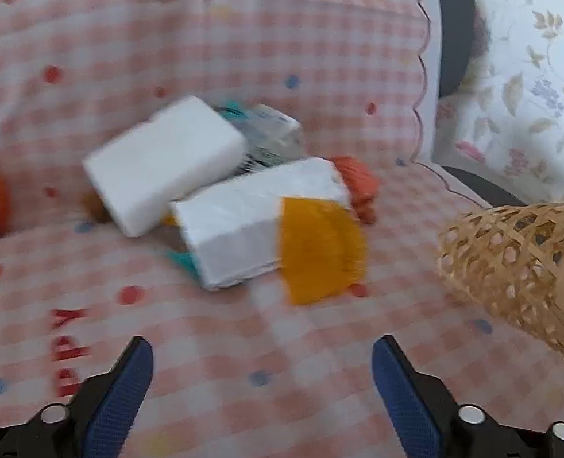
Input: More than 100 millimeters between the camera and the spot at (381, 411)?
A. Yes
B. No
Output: A
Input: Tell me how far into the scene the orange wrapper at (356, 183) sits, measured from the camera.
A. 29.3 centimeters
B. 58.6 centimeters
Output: A
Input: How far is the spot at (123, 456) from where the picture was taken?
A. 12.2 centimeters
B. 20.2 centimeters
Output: A
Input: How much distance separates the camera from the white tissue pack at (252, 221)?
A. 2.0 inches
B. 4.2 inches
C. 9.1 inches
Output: C
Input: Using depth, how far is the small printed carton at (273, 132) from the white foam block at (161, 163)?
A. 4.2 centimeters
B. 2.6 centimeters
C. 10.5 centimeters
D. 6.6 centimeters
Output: C
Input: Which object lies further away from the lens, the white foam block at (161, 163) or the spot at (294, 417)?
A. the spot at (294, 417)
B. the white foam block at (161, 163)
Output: B
